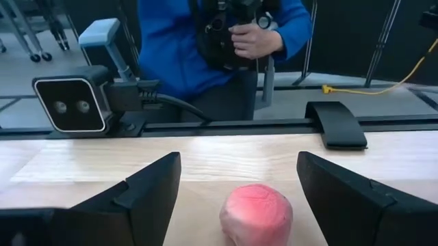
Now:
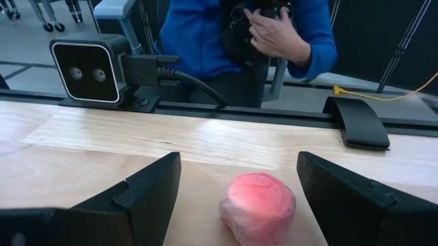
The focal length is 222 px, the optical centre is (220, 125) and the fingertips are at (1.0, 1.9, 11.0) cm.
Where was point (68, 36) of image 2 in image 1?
[51, 71]
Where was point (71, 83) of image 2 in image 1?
[56, 117]
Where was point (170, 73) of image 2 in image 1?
[152, 97]
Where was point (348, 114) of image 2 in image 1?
[326, 117]
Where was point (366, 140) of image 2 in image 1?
[344, 141]
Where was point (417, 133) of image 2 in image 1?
[393, 128]
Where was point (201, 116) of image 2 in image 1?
[187, 135]
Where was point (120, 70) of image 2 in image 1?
[104, 99]
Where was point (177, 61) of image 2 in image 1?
[158, 85]
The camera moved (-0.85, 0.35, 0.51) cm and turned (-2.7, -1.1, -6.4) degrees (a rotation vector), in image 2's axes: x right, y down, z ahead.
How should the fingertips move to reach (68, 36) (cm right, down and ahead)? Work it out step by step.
Match in image 1: (51, 71)
Lens distortion: small
With the camera's turn undone = (51, 71) rotated by (2.7, 1.1, 6.4) degrees = (63, 42)
Parallax in y = 42 - 36 = 6 px, too small to triangulate
Estimated depth ≈ 15.3 cm
Right of the camera = (x - centre x) * depth / focal length = (68 - 220) * 15.3 / 222 = -10.5 cm
Down from the camera = (y - centre y) * depth / focal length = (36 - 125) * 15.3 / 222 = -6.1 cm
From the fingertips = (right, down, depth) - fingertips = (-10.5, -6.1, 15.3) - (1.0, 1.9, 11.0) = (-11.5, -8.0, 4.3) cm
If I closed now, would that point be between the fingertips? no
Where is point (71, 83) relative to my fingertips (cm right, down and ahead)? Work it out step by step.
Match in image 1: (56, 117)
Lens distortion: small
With the camera's turn undone = (56, 117) rotated by (2.7, 1.1, 6.4) degrees = (64, 89)
Parallax in x = 64 - 71 = -7 px, too small to triangulate
Estimated depth ≈ 16.1 cm
Right of the camera = (x - centre x) * depth / focal length = (71 - 220) * 16.1 / 222 = -10.8 cm
Down from the camera = (y - centre y) * depth / focal length = (83 - 125) * 16.1 / 222 = -3.0 cm
From the fingertips = (right, down, depth) - fingertips = (-10.8, -3.0, 16.1) - (1.0, 1.9, 11.0) = (-11.8, -4.9, 5.1) cm
If I closed now, would that point be between the fingertips? no
